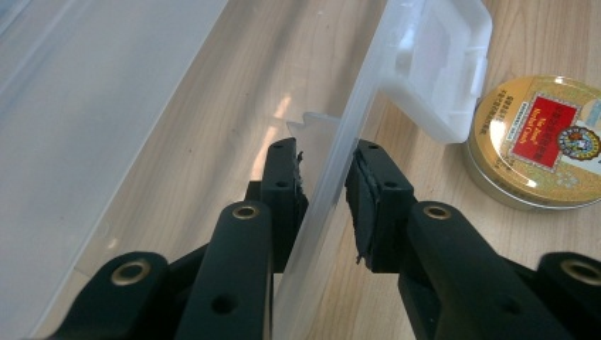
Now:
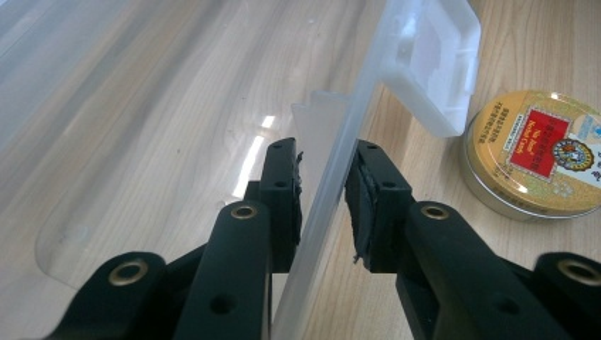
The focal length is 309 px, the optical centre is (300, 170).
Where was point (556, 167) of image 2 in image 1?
[560, 157]
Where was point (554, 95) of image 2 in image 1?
[562, 80]
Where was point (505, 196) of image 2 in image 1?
[506, 187]
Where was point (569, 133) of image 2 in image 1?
[576, 121]
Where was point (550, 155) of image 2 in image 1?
[555, 144]
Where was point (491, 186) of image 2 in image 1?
[492, 177]
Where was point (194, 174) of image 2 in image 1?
[202, 172]
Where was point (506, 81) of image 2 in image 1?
[514, 64]
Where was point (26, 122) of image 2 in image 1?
[45, 127]
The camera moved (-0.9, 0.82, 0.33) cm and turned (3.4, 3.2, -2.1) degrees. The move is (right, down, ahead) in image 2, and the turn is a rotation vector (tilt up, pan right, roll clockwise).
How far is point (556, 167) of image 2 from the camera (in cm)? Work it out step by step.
In image 1: (560, 157)
Lens distortion: small
Corrected for the turn = (560, 157) rotated by (-3.4, -3.2, 2.1) degrees = (532, 184)
Disparity in x = 532 - 556 = -24 px
Pixels from centre = 532 - 300 = 232 px
Depth = (focal length · move right - pixels from centre · move ahead) / disparity = (309 · (-0.9) - 232 · 0.33) / (-24) = (-278.1 - 76.56) / (-24) = -354.66 / (-24) = 14.8 cm
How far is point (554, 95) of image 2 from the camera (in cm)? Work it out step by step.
In image 1: (562, 80)
Lens distortion: small
Corrected for the turn = (562, 80) rotated by (-3.4, -3.2, 2.1) degrees = (533, 112)
Disparity in x = 533 - 554 = -21 px
Pixels from centre = 533 - 300 = 233 px
Depth = (focal length · move right - pixels from centre · move ahead) / disparity = (309 · (-0.9) - 233 · 0.33) / (-21) = (-278.1 - 76.89) / (-21) = -354.99 / (-21) = 16.9 cm
